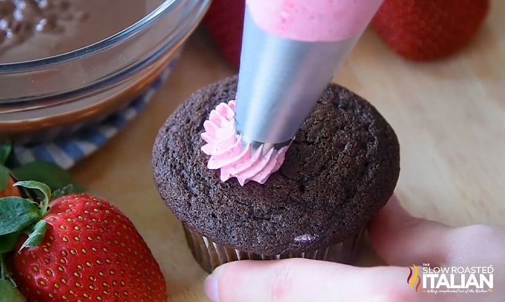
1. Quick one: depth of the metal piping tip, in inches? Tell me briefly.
The camera is 9.0 inches from the metal piping tip.
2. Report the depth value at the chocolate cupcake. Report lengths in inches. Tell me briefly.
The chocolate cupcake sits about 10.8 inches away.
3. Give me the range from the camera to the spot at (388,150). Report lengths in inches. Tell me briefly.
11.3 inches from the camera.
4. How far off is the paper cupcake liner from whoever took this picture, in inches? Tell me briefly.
Depth: 11.6 inches.
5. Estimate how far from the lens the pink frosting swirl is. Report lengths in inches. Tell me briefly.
Roughly 10.6 inches from the viewpoint.
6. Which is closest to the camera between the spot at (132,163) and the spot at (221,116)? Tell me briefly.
It's the spot at (221,116).
